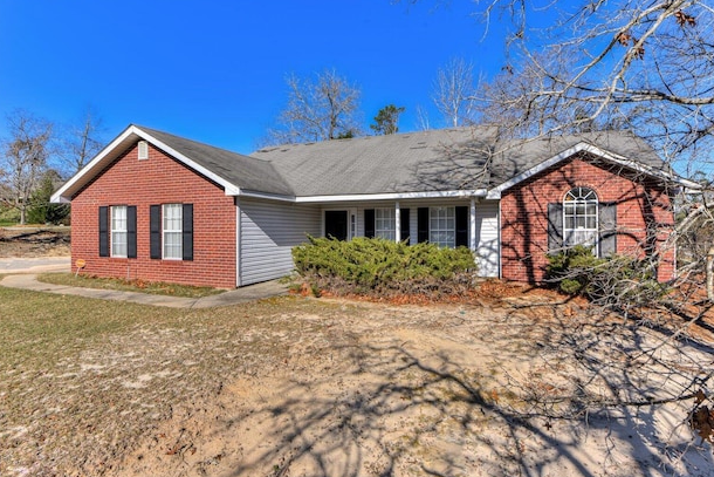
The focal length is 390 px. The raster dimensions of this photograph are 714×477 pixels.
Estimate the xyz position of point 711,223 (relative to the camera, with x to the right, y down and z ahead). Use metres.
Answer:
(2.86, -0.12, 3.09)

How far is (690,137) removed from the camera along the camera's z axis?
4.11 m

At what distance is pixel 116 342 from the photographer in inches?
231

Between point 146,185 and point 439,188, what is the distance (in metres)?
8.72

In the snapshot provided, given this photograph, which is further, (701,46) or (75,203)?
(75,203)

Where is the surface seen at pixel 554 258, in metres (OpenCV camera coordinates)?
(4.93, 0.49, 9.61)

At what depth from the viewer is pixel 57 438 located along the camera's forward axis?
3249mm

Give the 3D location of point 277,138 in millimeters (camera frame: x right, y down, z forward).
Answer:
(-7112, -8984, 34943)

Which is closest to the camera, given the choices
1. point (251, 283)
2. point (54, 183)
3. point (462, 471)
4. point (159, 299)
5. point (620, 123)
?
point (462, 471)

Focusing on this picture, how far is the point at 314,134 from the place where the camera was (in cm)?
3290

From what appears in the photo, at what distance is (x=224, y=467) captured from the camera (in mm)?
2920

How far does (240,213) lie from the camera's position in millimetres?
10591

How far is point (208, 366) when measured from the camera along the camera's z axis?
15.9 feet

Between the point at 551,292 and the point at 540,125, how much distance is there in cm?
576

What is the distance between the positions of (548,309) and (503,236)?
3.65 m

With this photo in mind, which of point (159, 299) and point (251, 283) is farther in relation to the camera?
point (251, 283)

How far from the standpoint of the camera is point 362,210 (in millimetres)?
13649

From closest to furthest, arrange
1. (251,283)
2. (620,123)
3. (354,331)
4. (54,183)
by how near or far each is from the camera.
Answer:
(620,123)
(354,331)
(251,283)
(54,183)

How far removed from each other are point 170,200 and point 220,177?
2198 millimetres

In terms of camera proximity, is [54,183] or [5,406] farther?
[54,183]

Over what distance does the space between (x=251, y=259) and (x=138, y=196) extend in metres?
4.16

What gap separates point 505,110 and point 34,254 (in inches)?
948

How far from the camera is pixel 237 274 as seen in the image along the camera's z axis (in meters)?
10.6
